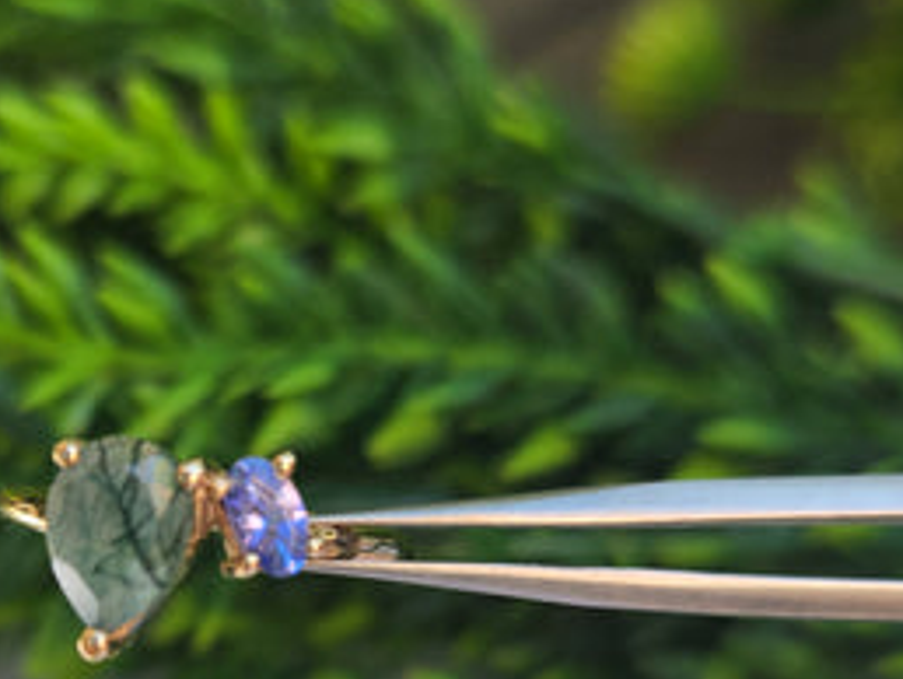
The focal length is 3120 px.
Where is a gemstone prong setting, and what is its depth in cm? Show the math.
Pixel: (155, 526)
Endpoints: (5, 516), (302, 509)
Span in the image = sqrt((302 - 5)^2 + (516 - 509)^2) = 297 px
Actual span ≈ 1.2 cm
Depth = focal length * actual span / span in the image = 3120 * 1.2 / 297 = 12.6 cm
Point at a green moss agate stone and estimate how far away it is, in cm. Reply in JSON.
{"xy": [117, 530], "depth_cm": 12.7}
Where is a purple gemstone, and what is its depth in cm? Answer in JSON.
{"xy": [267, 516], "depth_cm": 12.8}
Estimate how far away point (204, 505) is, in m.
0.127
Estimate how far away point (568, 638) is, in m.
0.152
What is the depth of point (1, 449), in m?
0.147
